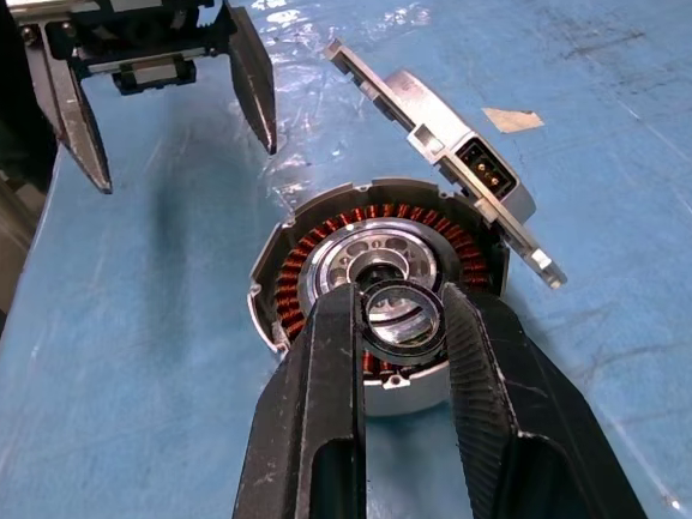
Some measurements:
the spot at [474, 289] z-depth - 162 mm.
the spot at [547, 321] farther than the spot at [531, 498] by - 115 mm.
closest to lens, the spot at [401, 192] or the spot at [456, 343] - The spot at [456, 343].
the spot at [379, 424] camera range - 161 mm.
distance from camera to the spot at [59, 323] - 216 mm.
spatial distance the spot at [456, 343] to the spot at [531, 498] - 32 mm.
straight-line distance the spot at [59, 323] to the spot at [547, 321] - 211 mm.
